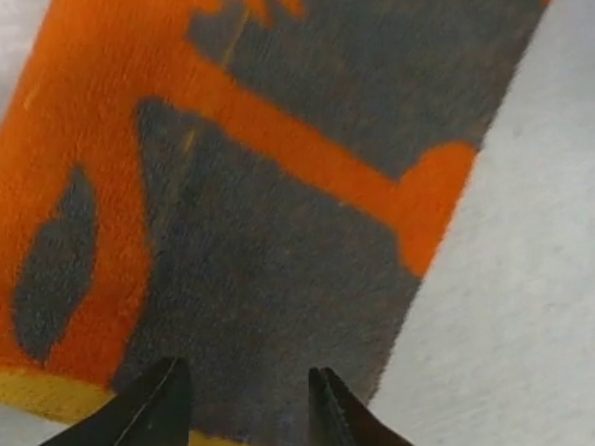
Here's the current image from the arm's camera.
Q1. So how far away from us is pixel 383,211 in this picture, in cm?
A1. Its depth is about 18.3 centimeters.

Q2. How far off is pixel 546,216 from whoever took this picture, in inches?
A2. Estimated at 9.2 inches.

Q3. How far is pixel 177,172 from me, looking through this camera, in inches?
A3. Around 6.1 inches.

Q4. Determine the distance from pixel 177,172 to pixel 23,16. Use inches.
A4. About 2.0 inches, straight-line.

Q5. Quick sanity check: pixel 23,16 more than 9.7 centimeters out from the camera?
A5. Yes

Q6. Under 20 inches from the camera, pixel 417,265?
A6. Yes

